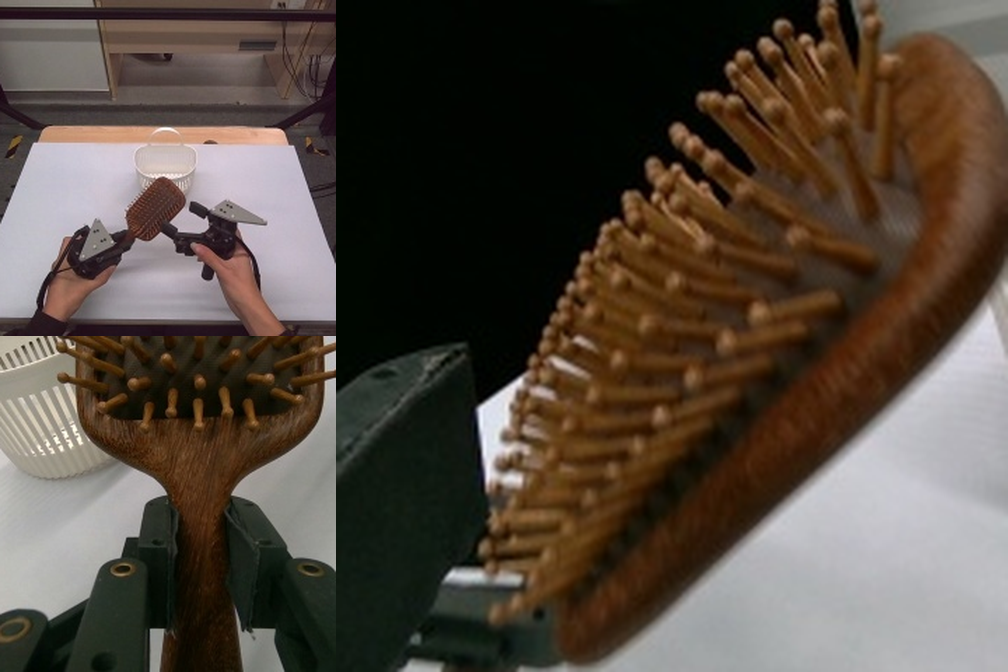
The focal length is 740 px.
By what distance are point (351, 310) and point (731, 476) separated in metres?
1.282

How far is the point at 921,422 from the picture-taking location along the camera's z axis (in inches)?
12.38

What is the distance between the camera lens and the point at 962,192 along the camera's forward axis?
0.272 feet

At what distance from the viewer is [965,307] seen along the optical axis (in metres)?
0.081

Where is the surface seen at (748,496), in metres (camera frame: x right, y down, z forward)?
(0.010, 0.021, 0.098)

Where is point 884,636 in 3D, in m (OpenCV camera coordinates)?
(0.070, 0.098, 0.236)

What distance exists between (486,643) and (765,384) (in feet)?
0.377

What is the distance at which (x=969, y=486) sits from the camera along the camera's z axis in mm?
273

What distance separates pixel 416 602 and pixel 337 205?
1.278 metres

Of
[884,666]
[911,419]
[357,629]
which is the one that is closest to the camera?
[357,629]

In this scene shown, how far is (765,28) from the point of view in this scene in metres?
1.431

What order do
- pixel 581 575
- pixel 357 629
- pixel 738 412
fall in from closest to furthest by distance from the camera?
1. pixel 357 629
2. pixel 738 412
3. pixel 581 575

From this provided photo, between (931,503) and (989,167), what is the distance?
8.53 inches

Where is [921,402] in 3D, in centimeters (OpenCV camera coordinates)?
(11.4, 3.0, 32.6)

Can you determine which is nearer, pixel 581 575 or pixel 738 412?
pixel 738 412

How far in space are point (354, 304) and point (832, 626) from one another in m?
1.179

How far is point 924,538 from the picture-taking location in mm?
262

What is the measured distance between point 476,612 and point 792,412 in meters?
0.113

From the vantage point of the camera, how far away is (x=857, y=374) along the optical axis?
85 millimetres

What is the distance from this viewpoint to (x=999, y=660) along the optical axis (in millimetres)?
212

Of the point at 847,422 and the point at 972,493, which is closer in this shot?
the point at 847,422

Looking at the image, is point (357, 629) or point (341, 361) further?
point (341, 361)

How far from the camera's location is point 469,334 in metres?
1.384
